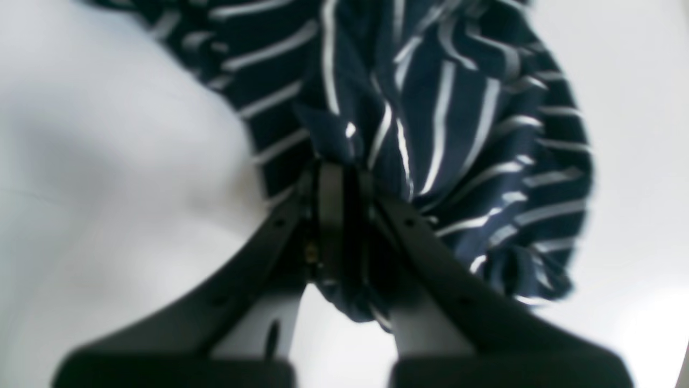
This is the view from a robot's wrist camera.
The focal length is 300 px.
Give me the range from the camera to pixel (x=82, y=304). Report lengths in inches. Reply in plain English. -> Pixel (x=82, y=304) has a depth from the camera of 6.8 in.
Which of these two is further from the camera: pixel (x=3, y=242), pixel (x=630, y=300)? Reply in plain English. -> As for pixel (x=3, y=242) and pixel (x=630, y=300), the farther away is pixel (x=630, y=300).
If I'm looking through this camera, how far away is pixel (x=104, y=125), in inches? Reply in plain English. -> From the lens, pixel (x=104, y=125) is about 7.0 in away.
how about pixel (x=429, y=344), is it farther than 1 in from the camera -> Yes.
the camera and pixel (x=77, y=104) more than 15 in apart? -> No.
Looking at this photo, what's the depth of pixel (x=132, y=189), in inches? Reply in plain English. -> The range from the camera to pixel (x=132, y=189) is 7.1 in.
